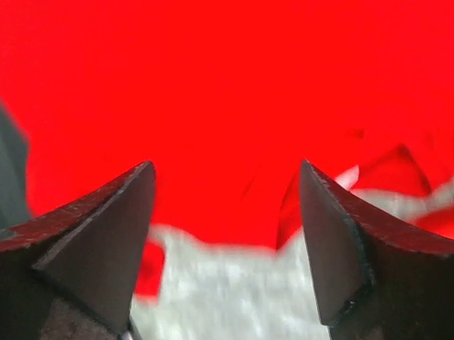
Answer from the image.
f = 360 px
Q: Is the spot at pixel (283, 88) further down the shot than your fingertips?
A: no
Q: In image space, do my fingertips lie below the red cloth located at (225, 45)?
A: yes
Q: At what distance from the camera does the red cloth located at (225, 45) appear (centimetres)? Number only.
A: 32.3
